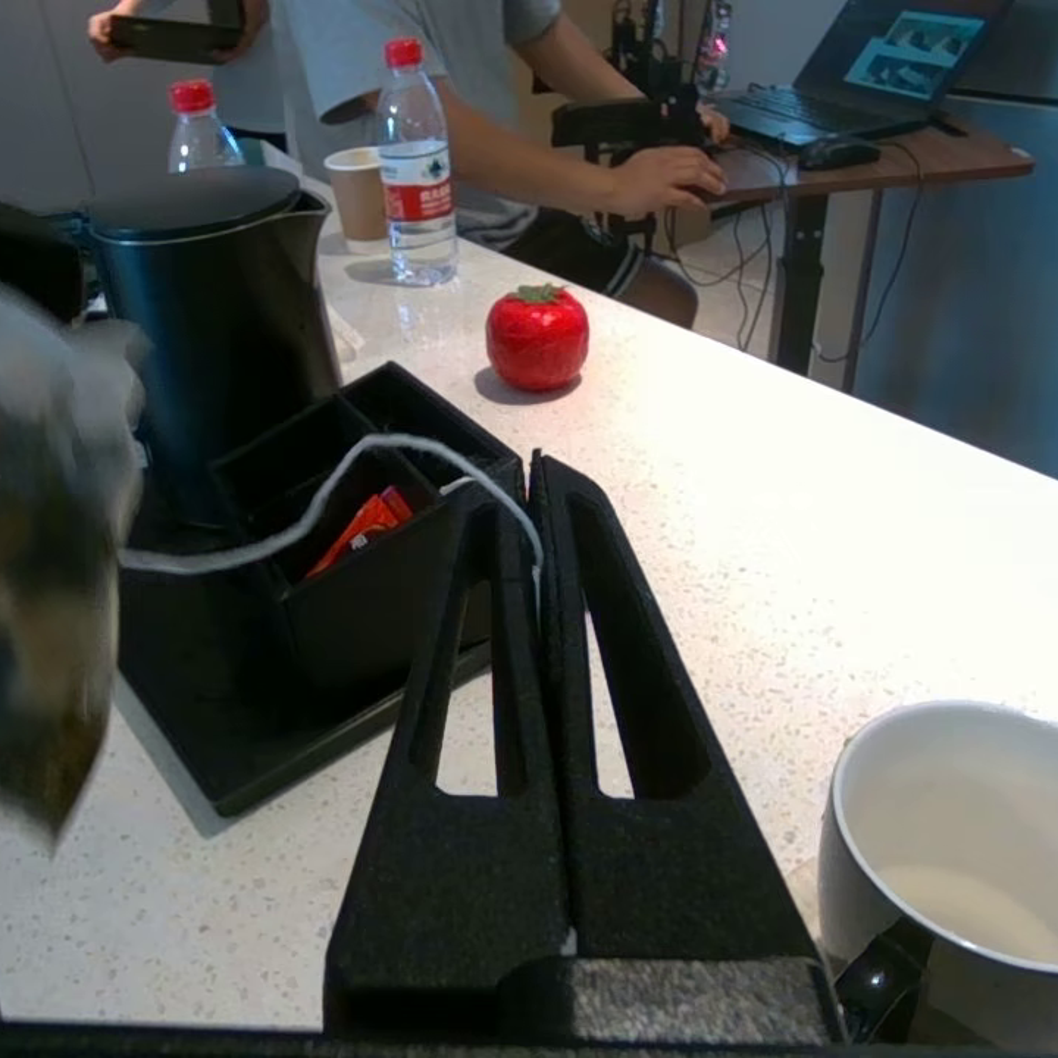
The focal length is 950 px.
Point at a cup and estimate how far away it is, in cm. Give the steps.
Location: (353, 166)
Edges: (350, 148), (361, 240)
Apparent span = sqrt((361 - 350)**2 + (240 - 148)**2) = 93 px
Physical span ~ 9.6 cm
Distance = focal length * physical span / apparent span = 950 * 9.6 / 93 = 98.1 cm
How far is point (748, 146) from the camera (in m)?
1.373
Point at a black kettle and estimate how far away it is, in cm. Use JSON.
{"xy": [203, 244], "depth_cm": 49.5}
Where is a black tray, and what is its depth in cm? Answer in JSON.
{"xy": [334, 622], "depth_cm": 41.7}
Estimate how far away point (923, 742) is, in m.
0.293
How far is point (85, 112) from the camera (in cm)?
216.0
